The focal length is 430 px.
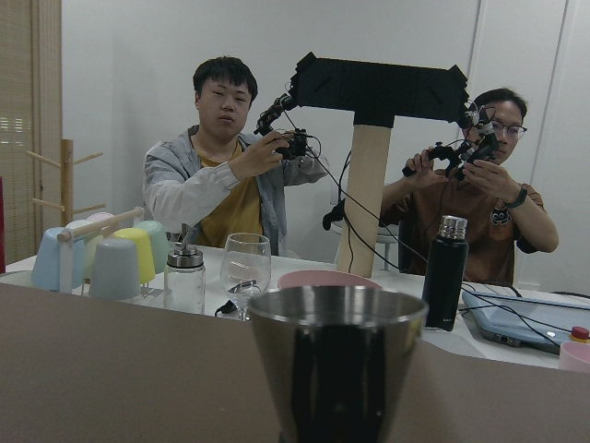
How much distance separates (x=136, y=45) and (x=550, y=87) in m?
2.21

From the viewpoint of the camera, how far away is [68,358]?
1.425ft

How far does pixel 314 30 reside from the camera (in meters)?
2.27

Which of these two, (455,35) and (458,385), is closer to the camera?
(458,385)

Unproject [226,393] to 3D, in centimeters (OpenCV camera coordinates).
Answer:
(-6.5, 16.0, 40.5)

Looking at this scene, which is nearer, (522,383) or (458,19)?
(522,383)

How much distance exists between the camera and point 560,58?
2.19 m

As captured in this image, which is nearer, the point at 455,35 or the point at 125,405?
the point at 125,405

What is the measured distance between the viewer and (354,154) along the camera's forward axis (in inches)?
43.27

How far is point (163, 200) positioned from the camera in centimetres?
115.5

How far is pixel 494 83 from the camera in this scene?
2.25 metres

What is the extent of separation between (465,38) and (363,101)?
1.52 metres

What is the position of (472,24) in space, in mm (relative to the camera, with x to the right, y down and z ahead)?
(915, -1032, 2213)

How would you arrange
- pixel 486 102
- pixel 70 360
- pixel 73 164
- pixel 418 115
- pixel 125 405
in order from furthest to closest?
pixel 486 102 → pixel 418 115 → pixel 73 164 → pixel 70 360 → pixel 125 405

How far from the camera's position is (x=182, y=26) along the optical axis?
2302 millimetres

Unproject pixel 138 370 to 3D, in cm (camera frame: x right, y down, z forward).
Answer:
(-15.6, 14.6, 42.7)

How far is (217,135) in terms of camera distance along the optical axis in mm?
1285

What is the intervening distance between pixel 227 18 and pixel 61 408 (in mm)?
2298

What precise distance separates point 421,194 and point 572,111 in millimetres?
1328

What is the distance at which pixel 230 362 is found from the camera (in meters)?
0.46

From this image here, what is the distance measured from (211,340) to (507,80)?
2.29 m

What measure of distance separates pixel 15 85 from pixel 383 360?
1811 mm

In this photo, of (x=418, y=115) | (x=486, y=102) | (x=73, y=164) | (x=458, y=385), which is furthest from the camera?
(x=486, y=102)
